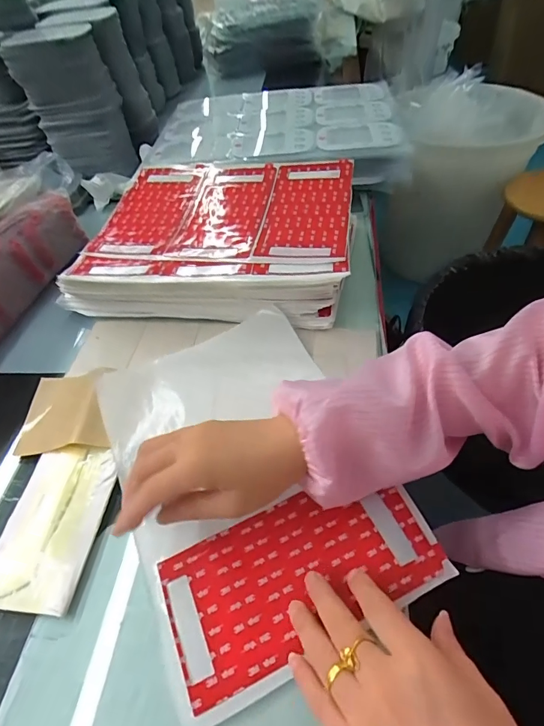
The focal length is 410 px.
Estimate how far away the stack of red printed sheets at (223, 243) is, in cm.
53.1
